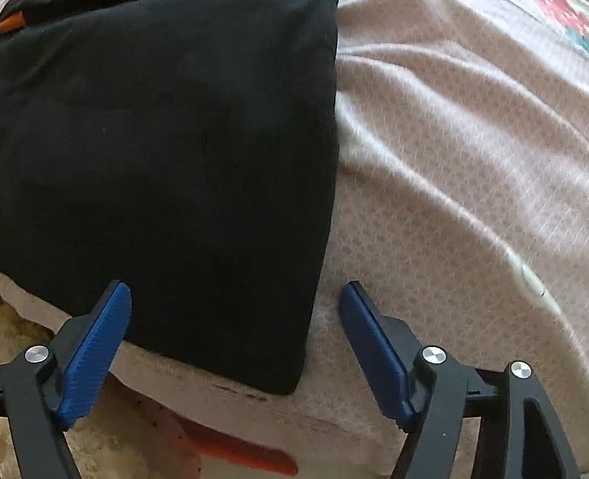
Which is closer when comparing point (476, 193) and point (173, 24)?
point (476, 193)

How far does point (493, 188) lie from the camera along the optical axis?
11.2 cm

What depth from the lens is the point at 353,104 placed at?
129 millimetres

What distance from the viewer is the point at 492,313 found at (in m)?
0.10

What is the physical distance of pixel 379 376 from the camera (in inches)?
3.27

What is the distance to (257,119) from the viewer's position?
12.4 centimetres

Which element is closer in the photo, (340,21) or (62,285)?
(62,285)

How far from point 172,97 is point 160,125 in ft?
0.05

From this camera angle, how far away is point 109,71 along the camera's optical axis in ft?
0.48

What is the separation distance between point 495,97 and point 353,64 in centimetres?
6.9

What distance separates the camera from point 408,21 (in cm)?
14.5

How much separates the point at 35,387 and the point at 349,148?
121 millimetres

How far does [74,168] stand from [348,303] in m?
0.14

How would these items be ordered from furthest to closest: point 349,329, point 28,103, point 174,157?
point 28,103, point 174,157, point 349,329

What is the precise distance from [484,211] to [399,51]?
3.33 inches

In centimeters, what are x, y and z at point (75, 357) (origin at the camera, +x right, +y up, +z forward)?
(-5.2, -3.1, 6.6)

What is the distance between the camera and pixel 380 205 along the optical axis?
11.7 cm

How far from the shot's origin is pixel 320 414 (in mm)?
116

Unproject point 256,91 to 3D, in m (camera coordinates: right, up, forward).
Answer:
(-0.015, 0.061, 0.127)

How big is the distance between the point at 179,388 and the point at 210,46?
0.532 ft

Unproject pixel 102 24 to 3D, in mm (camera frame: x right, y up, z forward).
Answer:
(-117, 134, 152)

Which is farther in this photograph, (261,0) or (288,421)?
(261,0)

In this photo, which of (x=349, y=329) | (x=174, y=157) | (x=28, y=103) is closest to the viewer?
(x=349, y=329)
